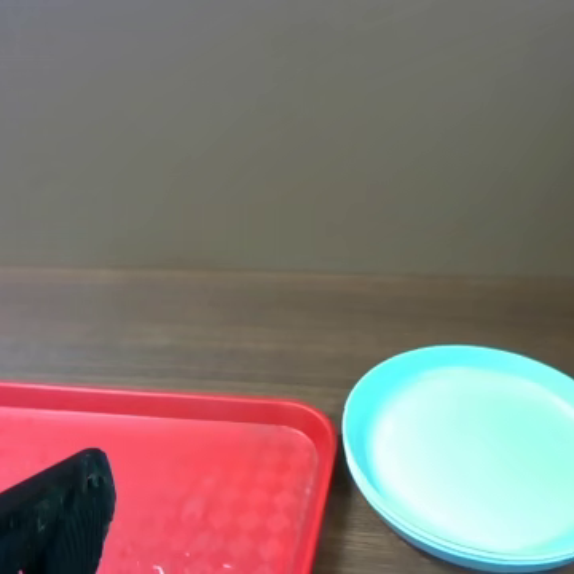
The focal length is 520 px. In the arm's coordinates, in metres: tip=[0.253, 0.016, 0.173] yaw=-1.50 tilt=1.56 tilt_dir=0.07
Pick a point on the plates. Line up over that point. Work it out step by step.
Plates: at (479, 455)
Where the gripper would land: below the image
Error right in the image ≈ 0.075 m
Error up in the image ≈ 0.197 m
Image right, in the arm's axes = (cos(yaw), sin(yaw)) = (cos(-1.50), sin(-1.50)) = (0.071, -0.997)
Image up, in the arm's axes = (-sin(yaw), cos(yaw)) = (0.997, 0.071)
Move = error right × image right + error up × image up = 0.075 × (0.071, -0.997) + 0.197 × (0.997, 0.071) = (0.202, -0.061) m
Target = tip + move = (0.253, 0.016) + (0.202, -0.061) = (0.455, -0.045) m
Length of the move = √(0.202² + (-0.061)²) = 0.211 m
Lined up before moving (within 0.02 m)? 0.211 ≥ 0.02, so no
